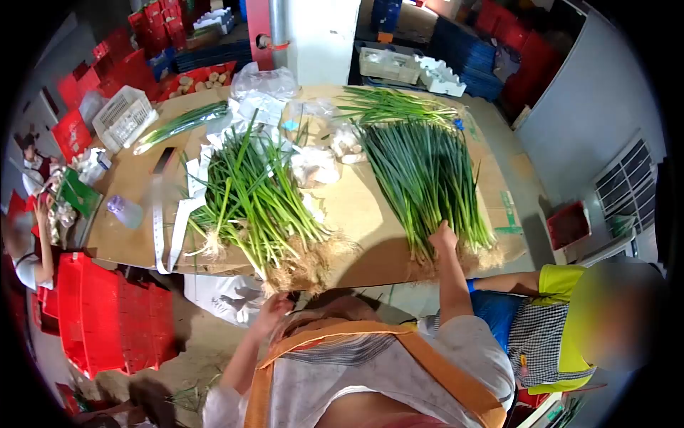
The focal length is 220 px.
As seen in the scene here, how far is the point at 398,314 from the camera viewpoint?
4.502ft

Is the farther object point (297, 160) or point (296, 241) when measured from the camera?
point (297, 160)

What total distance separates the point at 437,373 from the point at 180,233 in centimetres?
83.0

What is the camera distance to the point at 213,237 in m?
0.603

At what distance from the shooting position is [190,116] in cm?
80.2

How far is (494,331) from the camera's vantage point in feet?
1.561

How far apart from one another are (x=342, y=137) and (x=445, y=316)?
0.705 m

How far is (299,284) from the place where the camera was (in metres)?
0.638

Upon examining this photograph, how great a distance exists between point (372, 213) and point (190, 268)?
685mm

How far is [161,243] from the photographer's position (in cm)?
61.2

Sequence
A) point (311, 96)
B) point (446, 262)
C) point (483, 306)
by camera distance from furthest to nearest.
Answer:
point (311, 96) → point (483, 306) → point (446, 262)

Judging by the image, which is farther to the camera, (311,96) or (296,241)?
(311,96)

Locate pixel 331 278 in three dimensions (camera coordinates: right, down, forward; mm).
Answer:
(-18, 206, 664)

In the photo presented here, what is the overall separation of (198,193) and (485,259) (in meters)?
1.095

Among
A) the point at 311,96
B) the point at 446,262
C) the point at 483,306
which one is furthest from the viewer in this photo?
the point at 311,96

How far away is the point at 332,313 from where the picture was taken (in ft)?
1.764

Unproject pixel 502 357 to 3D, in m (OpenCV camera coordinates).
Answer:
(0.209, 0.182, 0.170)

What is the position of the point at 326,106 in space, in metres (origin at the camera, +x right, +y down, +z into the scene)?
(-0.051, -0.501, 0.959)

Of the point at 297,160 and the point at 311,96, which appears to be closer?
the point at 297,160

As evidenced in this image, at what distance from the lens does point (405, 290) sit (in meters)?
1.660

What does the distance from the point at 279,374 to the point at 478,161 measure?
3.706ft

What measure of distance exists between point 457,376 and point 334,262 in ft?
1.768

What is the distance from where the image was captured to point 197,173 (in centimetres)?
76.3
